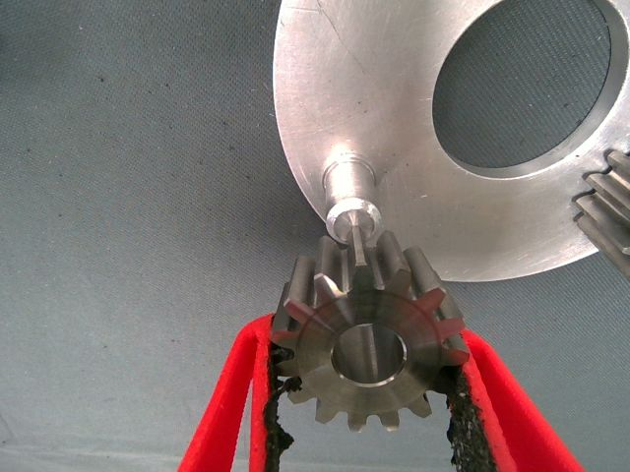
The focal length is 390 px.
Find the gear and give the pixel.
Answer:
(370,350)

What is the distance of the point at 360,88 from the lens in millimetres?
105

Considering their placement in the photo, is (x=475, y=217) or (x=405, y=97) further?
(x=475, y=217)

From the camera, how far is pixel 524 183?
12.6cm

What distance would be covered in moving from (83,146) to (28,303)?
88 mm

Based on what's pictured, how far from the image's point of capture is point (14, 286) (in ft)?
0.525

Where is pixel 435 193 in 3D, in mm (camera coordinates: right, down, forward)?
(37, -16, 126)

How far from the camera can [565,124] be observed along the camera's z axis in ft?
0.389

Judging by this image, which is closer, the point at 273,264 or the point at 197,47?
the point at 197,47

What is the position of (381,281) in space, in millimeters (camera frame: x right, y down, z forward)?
(12, 8, 75)

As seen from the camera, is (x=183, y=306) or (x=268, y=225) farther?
(x=183, y=306)

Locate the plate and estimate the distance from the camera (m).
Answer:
(394,89), 0.105 m

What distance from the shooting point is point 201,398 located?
0.208 meters

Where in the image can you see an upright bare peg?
(352, 196)

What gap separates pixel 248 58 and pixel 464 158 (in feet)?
0.243

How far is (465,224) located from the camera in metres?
0.135

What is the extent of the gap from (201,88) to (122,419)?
0.201 meters

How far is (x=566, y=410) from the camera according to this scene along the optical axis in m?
0.216

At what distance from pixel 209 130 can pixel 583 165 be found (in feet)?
0.394

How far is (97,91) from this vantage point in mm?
114
